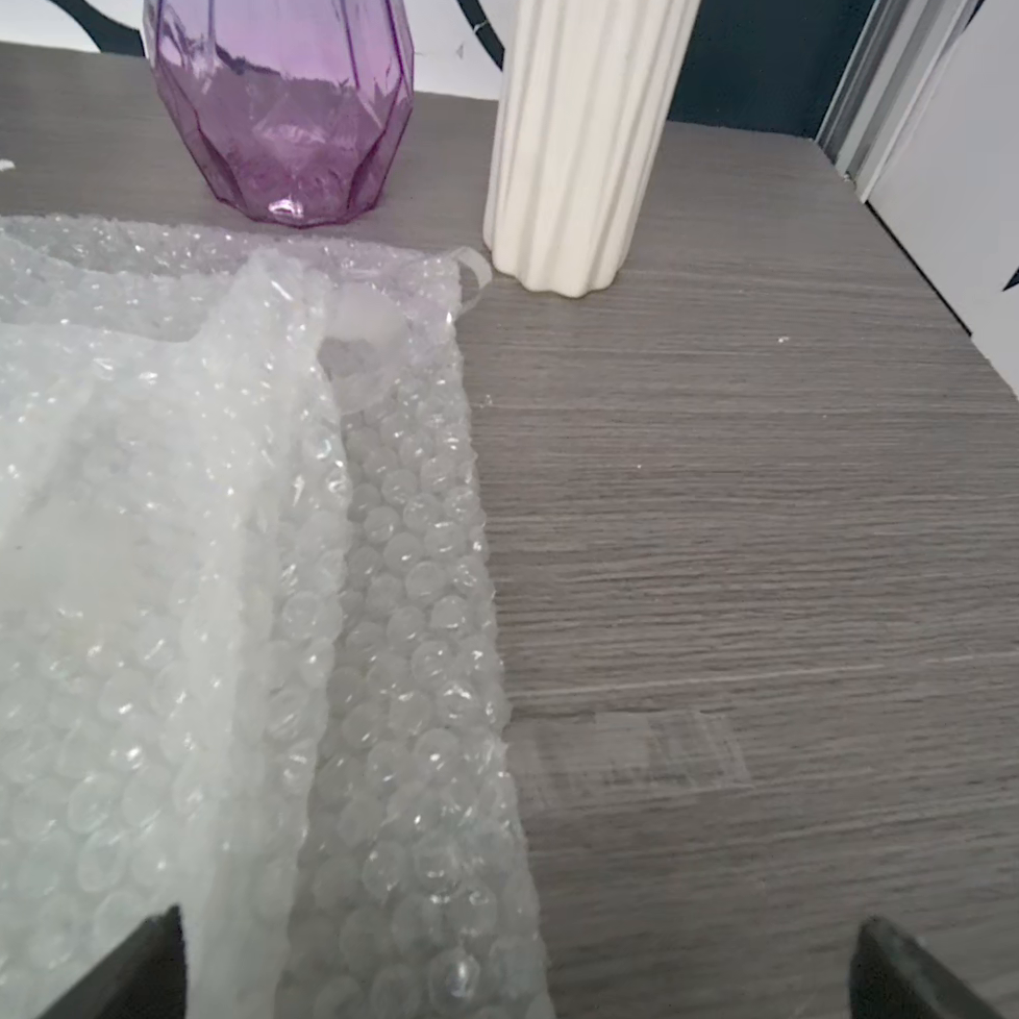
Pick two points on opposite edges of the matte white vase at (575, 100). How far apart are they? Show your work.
Physical size ≈ 5.5 cm
Edge pixels: (504, 92), (668, 111)
Apparent size = sqrt((668 - 504)^2 + (111 - 92)^2) = 165 px
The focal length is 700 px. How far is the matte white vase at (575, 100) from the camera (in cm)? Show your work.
Depth = focal length * physical size / apparent size = 700 * 5.5 / 165 = 23.3 cm
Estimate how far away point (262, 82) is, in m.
0.24
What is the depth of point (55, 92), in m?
0.32
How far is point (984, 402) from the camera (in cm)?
27.7
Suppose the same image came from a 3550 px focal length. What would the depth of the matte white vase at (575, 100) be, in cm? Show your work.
Depth = focal length * physical size / apparent size = 3550 * 5.5 / 165 = 118.3 cm
